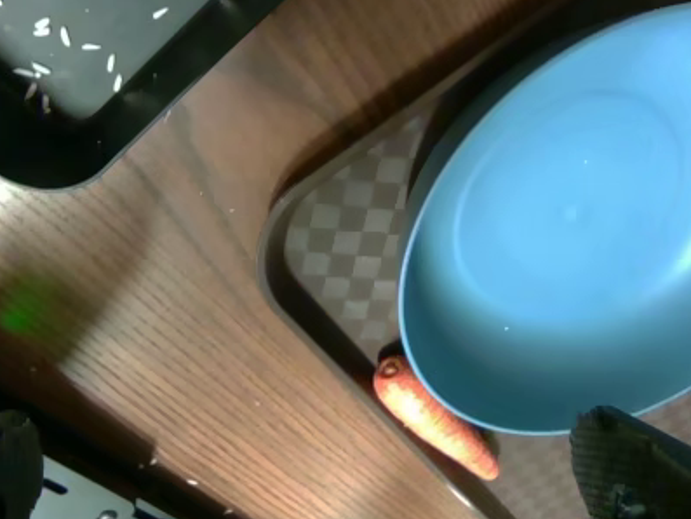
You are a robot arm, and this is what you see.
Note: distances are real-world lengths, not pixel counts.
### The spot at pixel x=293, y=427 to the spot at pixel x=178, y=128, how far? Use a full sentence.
A string stretched from the spot at pixel x=293, y=427 to the spot at pixel x=178, y=128 would measure 18.3 cm.

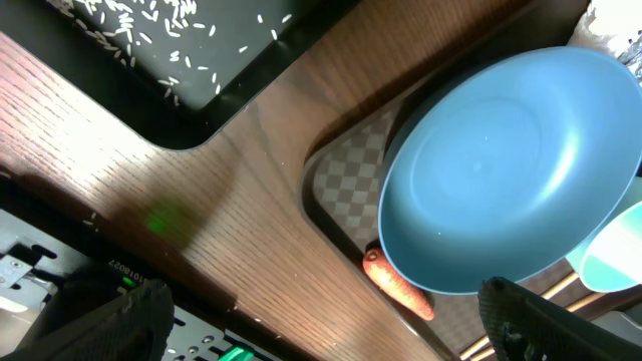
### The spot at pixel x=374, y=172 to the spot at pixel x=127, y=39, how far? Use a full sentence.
A string stretched from the spot at pixel x=374, y=172 to the spot at pixel x=127, y=39 would measure 18.9 cm.

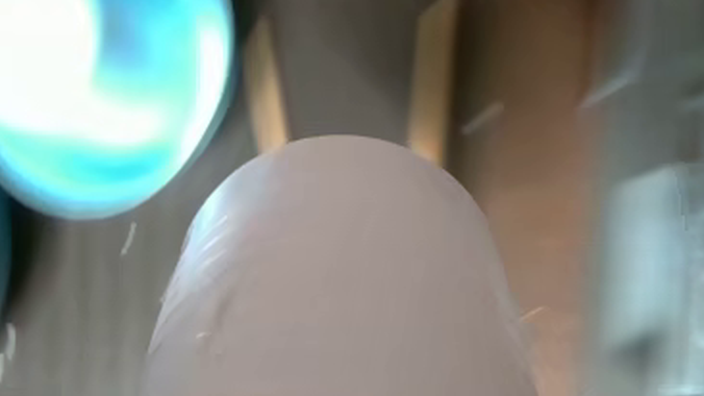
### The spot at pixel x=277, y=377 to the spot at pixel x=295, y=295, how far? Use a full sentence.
A string stretched from the spot at pixel x=277, y=377 to the spot at pixel x=295, y=295 would measure 1.5 cm.

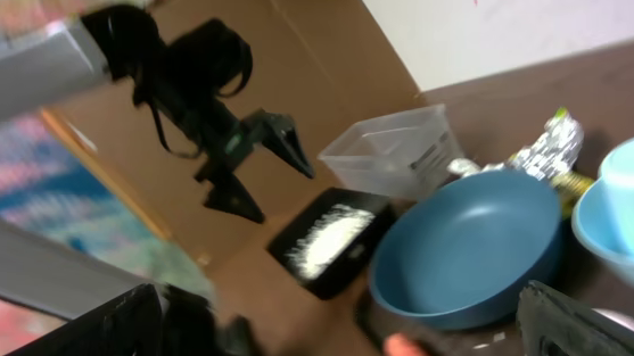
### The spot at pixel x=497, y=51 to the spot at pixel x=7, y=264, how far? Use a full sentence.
A string stretched from the spot at pixel x=497, y=51 to the spot at pixel x=7, y=264 would measure 88.3 cm.

